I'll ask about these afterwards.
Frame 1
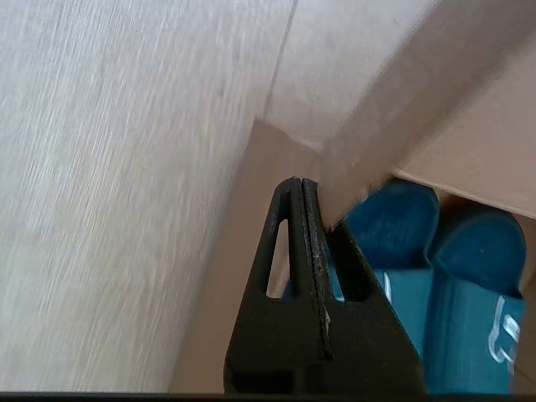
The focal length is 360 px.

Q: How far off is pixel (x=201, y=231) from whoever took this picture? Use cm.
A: 30.0
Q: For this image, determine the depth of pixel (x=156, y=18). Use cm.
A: 26.7
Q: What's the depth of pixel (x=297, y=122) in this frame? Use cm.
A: 31.1
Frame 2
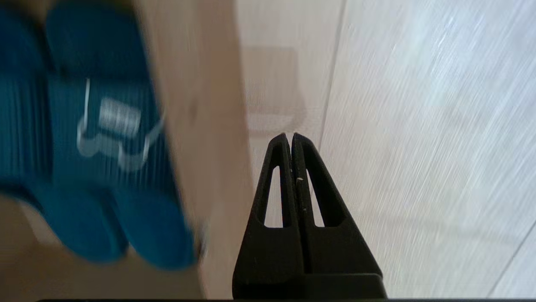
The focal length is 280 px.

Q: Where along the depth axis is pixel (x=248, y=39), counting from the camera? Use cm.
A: 22.6
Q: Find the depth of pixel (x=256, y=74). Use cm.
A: 23.7
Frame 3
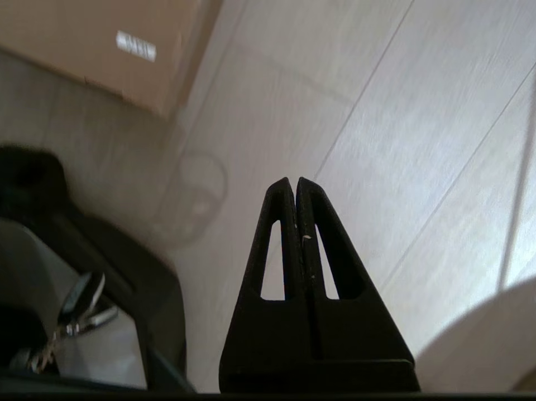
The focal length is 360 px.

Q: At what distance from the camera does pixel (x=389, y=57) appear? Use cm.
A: 50.9
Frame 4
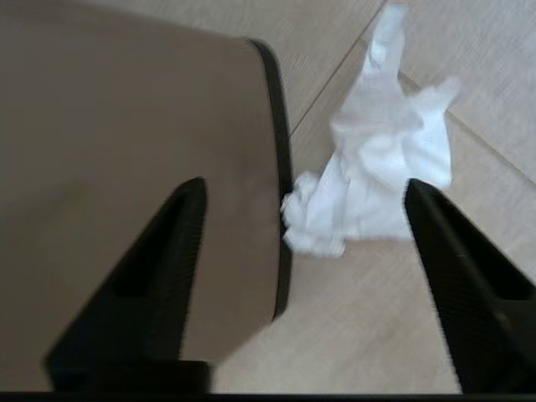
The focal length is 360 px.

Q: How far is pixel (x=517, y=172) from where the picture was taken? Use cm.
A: 23.4
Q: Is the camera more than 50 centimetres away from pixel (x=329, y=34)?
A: No
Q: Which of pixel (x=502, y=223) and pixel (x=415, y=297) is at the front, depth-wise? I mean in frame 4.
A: pixel (x=502, y=223)
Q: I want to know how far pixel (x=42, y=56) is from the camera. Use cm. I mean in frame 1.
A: 24.8
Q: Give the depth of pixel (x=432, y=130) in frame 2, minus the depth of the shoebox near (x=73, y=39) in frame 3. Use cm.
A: -12.9
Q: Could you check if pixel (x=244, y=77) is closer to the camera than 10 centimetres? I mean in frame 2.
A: No
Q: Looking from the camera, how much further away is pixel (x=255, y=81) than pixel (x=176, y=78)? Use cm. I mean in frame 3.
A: 13.9
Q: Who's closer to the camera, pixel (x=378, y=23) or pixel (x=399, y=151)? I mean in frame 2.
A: pixel (x=378, y=23)
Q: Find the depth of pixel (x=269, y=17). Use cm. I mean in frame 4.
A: 27.8
